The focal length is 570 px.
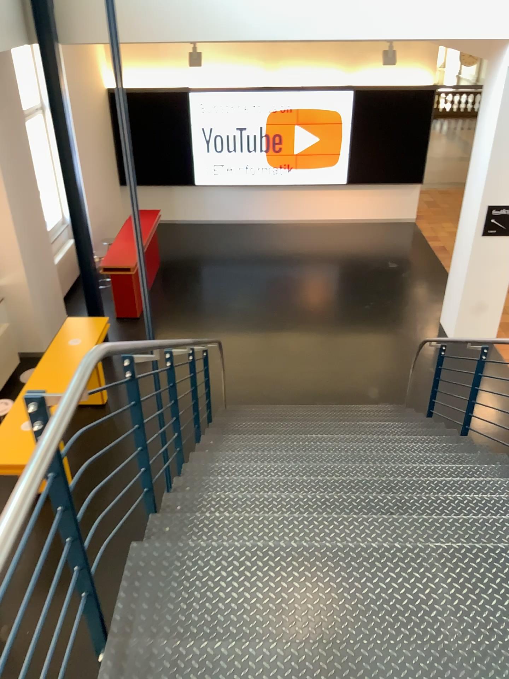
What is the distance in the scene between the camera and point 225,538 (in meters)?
2.36

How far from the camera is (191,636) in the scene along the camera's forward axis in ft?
6.08

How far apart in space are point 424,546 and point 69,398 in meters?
1.57

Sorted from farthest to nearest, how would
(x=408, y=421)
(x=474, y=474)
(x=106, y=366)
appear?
(x=408, y=421)
(x=474, y=474)
(x=106, y=366)

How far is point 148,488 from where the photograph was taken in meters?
2.71

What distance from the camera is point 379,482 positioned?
10.3 ft

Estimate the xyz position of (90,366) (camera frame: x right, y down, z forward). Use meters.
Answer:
(-0.45, 0.09, 1.55)

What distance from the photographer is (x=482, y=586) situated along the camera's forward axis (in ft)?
6.61

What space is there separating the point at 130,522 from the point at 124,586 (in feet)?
1.39

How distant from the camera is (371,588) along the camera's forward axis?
2.00m

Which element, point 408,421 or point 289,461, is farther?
point 408,421

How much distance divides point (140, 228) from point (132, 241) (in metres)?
0.08

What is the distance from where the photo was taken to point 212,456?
374 cm

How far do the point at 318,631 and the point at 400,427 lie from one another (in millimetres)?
3033

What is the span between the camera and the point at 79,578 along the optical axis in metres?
1.77

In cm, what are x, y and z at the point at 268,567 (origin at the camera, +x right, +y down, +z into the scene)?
(5, 87, 211)

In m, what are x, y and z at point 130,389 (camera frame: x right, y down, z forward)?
(-0.55, 0.26, 2.55)

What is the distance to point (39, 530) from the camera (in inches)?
57.6

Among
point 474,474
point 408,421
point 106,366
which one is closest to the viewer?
point 106,366

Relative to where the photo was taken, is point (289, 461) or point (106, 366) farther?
point (289, 461)

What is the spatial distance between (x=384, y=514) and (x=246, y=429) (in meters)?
2.08

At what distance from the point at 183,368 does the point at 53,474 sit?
2358 mm
